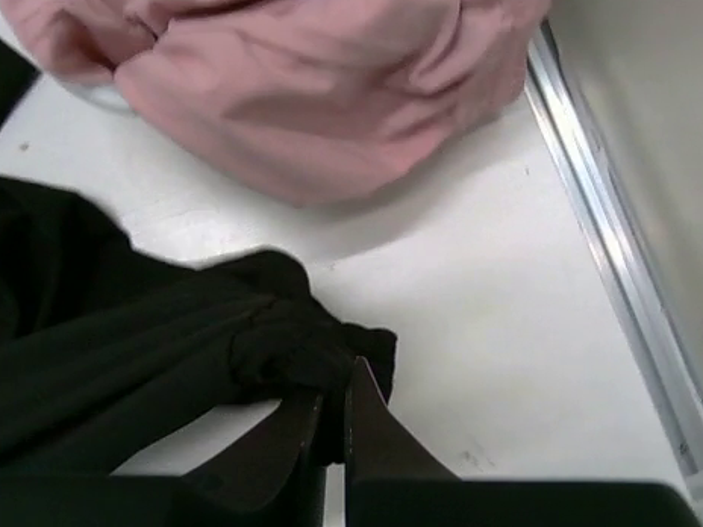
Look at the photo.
- Pixel 278,492 vs pixel 2,161: is the first one farther from the camera? Format: JSON
- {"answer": false}
- Pixel 496,309 vs pixel 487,26: is the first one farther from the camera? Format: JSON
- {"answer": true}
- Estimate the camera's range to pixel 478,436. (in millimetres) Format: JSON
- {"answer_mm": 440}
- How far apart are pixel 476,315 and pixel 450,261 in real space, point to point (millimetres)? Format: JSON
- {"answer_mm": 46}
